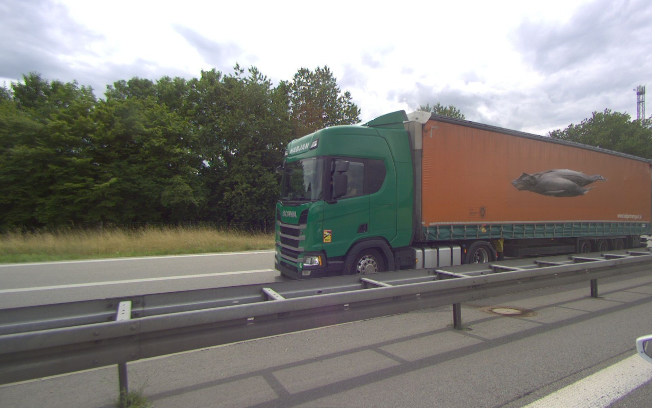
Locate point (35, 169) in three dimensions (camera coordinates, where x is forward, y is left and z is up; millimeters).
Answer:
(22371, 19627, 2386)

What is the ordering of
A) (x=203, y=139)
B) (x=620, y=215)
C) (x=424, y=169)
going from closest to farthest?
(x=424, y=169) < (x=620, y=215) < (x=203, y=139)

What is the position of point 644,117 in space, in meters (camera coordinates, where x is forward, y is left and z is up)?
(37.98, -35.88, 9.72)

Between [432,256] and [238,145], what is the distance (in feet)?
78.5

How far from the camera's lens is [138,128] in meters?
26.8

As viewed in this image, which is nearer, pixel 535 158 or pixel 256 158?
pixel 535 158

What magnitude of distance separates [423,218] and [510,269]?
3.45 metres

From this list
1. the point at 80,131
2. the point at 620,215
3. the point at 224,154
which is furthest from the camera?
the point at 224,154

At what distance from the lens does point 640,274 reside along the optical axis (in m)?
9.01

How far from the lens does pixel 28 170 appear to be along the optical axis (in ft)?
76.2

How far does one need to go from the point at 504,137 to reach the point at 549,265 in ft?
17.8

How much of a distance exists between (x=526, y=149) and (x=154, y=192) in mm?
24307

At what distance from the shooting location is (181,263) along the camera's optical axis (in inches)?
391

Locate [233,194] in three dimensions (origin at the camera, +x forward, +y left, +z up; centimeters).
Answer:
(3063, 870, 107)

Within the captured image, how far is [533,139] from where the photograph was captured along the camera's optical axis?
34.0 ft

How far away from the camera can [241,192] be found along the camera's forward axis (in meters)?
26.8

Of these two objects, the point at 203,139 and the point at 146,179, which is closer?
the point at 146,179

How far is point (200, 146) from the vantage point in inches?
1195

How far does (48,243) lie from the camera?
15169 mm

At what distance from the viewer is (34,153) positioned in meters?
22.3

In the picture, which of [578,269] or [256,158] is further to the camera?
[256,158]

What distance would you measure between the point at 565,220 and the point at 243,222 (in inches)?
938

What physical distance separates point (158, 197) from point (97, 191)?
16.1ft
